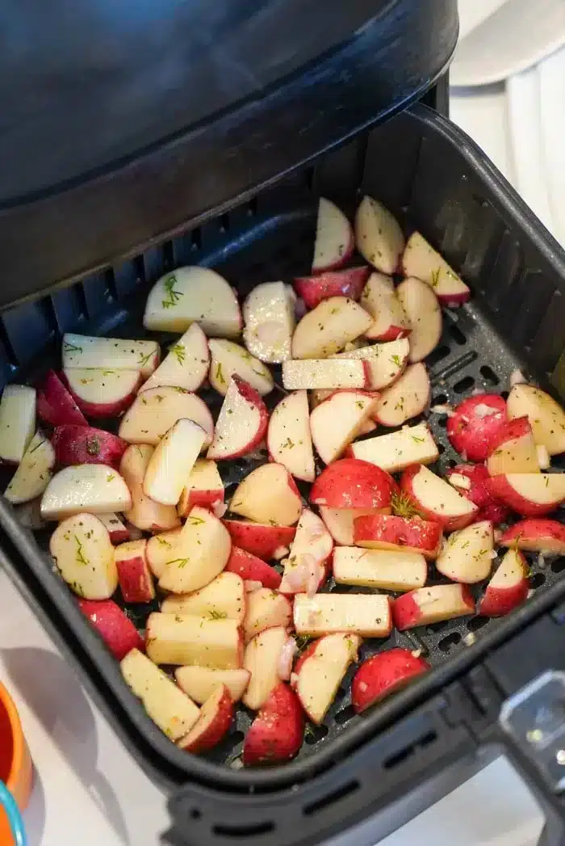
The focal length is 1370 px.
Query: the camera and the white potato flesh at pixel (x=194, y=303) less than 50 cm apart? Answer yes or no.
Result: no
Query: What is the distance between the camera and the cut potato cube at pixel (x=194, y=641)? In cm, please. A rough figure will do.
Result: The camera is 56 cm from the cut potato cube at pixel (x=194, y=641).
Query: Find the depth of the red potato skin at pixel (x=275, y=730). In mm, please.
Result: The depth is 547 mm.
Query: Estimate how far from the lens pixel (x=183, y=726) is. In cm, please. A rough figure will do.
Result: I'd say 55 cm.
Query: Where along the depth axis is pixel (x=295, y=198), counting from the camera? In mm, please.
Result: 680 mm or so.
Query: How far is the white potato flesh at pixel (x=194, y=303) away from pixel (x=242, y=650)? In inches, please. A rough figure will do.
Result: roughly 7 in
